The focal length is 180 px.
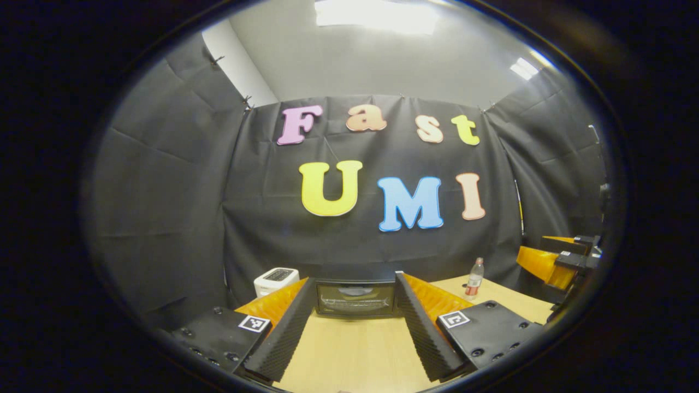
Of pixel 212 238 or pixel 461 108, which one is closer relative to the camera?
pixel 212 238

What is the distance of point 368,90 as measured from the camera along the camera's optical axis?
6.830ft

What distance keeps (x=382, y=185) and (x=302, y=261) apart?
2.090 feet

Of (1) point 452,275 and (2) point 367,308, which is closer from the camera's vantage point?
(2) point 367,308

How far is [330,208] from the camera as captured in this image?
0.90m

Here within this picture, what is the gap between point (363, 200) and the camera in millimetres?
918

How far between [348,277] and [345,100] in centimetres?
132.5

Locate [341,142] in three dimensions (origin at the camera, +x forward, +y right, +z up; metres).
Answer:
(1.007, -0.055, 0.397)

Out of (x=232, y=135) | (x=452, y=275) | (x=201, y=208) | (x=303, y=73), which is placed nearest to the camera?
(x=201, y=208)

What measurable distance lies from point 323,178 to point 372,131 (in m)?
0.46

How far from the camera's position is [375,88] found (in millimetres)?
2029

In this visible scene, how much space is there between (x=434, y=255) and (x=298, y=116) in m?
1.34

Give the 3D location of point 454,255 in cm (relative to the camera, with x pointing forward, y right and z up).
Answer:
(83.0, 60.1, -35.9)

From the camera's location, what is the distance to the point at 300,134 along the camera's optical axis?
104.3cm

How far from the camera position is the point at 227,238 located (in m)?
0.84

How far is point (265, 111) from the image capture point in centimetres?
109.2

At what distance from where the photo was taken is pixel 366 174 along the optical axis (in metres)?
0.95

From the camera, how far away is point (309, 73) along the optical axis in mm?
1802

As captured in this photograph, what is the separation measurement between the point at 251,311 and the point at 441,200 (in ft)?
3.34

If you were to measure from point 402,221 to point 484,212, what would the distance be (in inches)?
22.86

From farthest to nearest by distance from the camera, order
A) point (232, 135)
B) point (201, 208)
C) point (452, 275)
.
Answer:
point (232, 135) > point (452, 275) > point (201, 208)

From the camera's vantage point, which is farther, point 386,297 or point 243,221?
point 243,221

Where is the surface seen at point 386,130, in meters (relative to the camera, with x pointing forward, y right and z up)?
(1.012, 0.230, 0.501)
